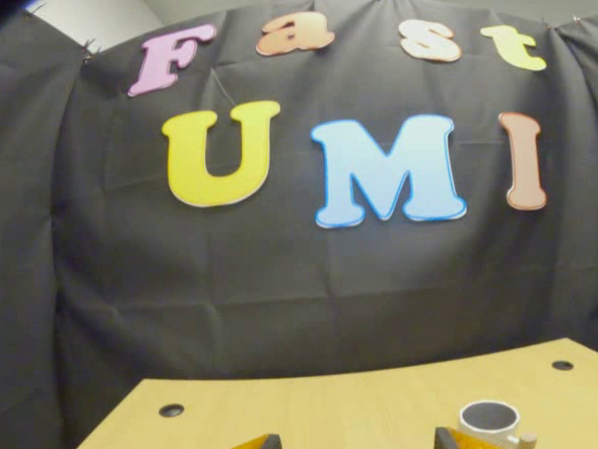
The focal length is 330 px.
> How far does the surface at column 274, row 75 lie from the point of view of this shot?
92.3 cm.
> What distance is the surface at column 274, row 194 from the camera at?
Its depth is about 89.6 cm.
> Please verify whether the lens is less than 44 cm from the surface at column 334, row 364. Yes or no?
no
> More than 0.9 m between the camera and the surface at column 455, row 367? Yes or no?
no
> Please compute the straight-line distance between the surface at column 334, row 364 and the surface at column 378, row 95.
~91.4 cm
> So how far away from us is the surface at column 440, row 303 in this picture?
It's roughly 84.0 cm from the lens.
